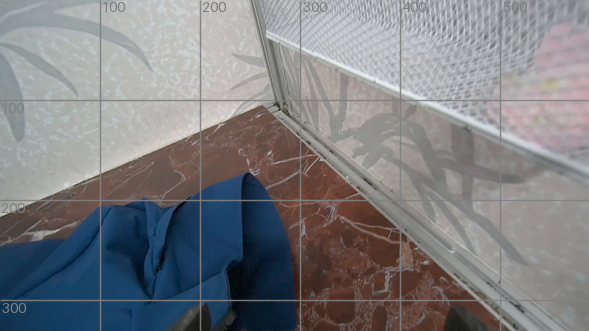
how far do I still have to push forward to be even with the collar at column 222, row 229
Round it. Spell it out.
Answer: fourteen centimetres
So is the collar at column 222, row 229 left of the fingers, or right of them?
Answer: left
